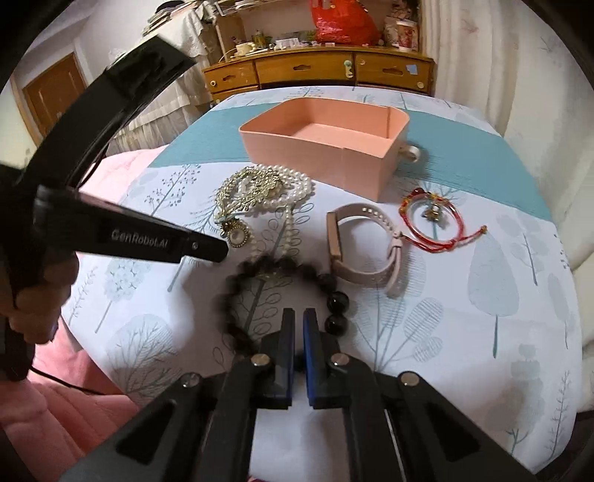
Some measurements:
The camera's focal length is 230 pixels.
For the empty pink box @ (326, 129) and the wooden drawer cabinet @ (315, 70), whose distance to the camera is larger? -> wooden drawer cabinet
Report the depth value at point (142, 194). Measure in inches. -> 11.0
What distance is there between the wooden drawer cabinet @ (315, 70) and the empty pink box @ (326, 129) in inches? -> 33.1
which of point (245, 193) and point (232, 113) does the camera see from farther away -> point (232, 113)
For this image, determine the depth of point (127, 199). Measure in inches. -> 11.3
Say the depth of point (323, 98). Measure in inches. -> 10.2
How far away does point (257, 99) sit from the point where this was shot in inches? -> 17.0
